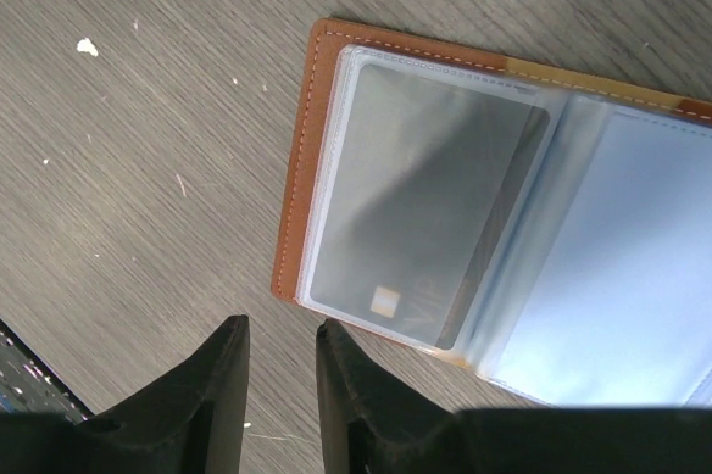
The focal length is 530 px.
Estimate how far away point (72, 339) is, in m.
0.297
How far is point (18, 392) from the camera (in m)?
0.350
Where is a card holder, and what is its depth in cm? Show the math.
Position in the image: (549, 218)
Edge pixels: (515, 392), (587, 77)
Size in the image = sqrt((587 - 515)^2 + (392 - 77)^2) = 323 px
True size ≈ 10.0 cm
Depth = focal length * true size / size in the image = 530 * 10.0 / 323 = 16.4 cm
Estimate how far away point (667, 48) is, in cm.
13.0
